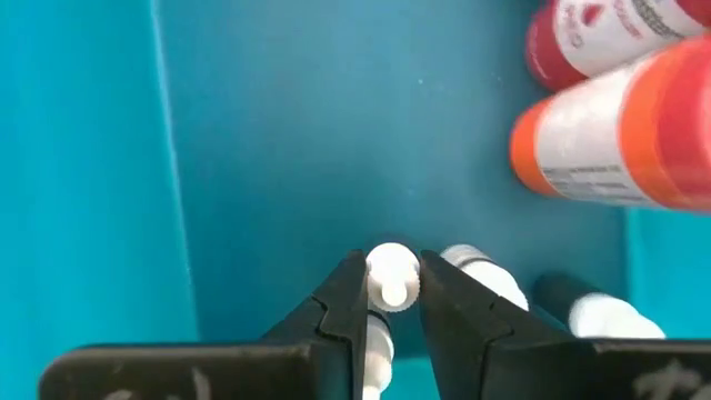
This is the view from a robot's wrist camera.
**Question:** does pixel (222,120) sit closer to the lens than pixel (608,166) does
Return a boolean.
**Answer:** false

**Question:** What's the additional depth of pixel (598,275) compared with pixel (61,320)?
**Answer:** approximately 5.0 cm

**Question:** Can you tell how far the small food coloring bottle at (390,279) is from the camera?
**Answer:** approximately 9.1 cm

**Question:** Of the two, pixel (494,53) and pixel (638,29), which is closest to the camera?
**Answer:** pixel (638,29)

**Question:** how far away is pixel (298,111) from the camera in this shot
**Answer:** approximately 13.0 cm

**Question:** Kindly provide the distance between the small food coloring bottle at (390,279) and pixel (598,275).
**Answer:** approximately 9.2 cm

